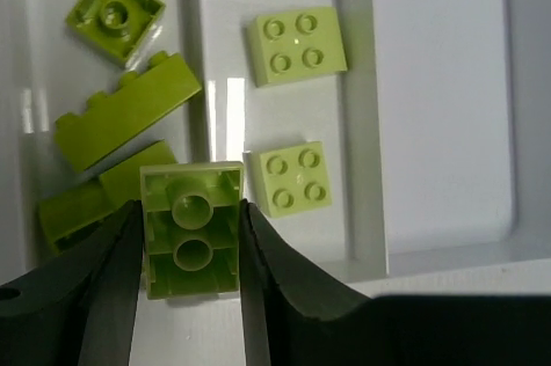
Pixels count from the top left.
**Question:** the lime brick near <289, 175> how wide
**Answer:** 36 millimetres

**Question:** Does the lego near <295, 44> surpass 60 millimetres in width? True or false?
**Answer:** False

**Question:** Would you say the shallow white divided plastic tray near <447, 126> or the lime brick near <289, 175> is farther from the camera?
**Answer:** The shallow white divided plastic tray

